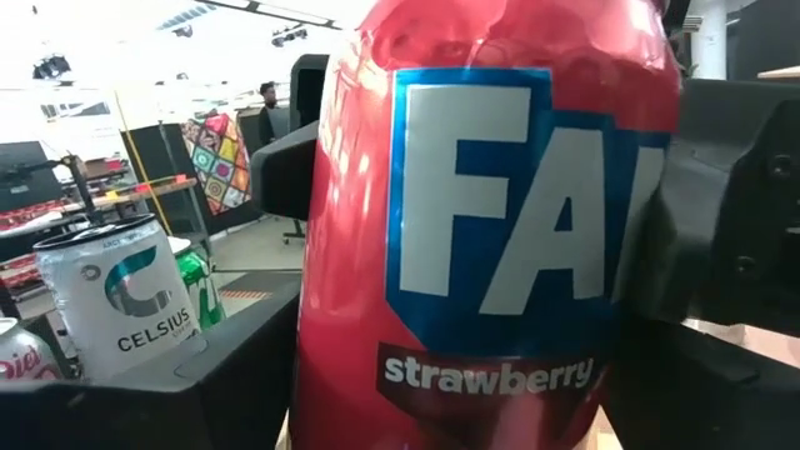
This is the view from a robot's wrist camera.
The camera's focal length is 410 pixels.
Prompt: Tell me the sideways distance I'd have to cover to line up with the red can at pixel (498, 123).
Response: Estimate: 0.004 m to the right.

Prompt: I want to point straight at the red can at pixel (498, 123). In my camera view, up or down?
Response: That's a move up.

